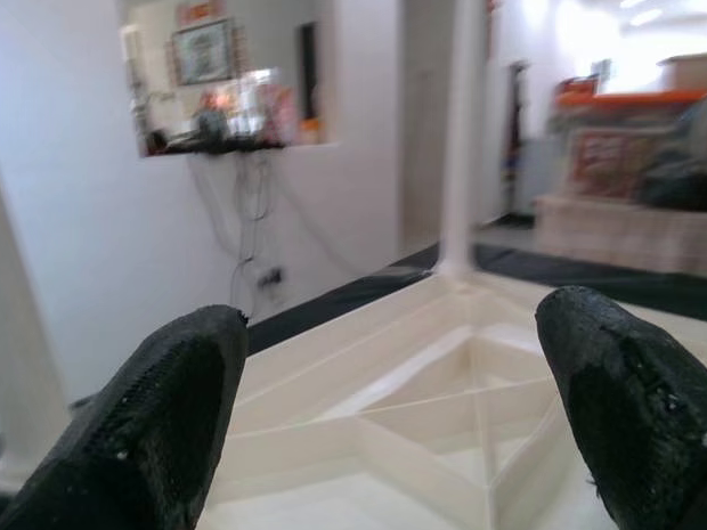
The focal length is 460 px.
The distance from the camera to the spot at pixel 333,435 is 31.0 cm.
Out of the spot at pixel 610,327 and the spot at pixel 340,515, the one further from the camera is the spot at pixel 340,515.
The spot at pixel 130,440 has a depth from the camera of 6.0 cm.
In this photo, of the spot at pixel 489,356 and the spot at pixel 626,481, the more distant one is the spot at pixel 489,356.
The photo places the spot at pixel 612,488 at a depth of 7.4 cm.
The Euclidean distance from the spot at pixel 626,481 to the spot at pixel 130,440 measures 7.1 cm.
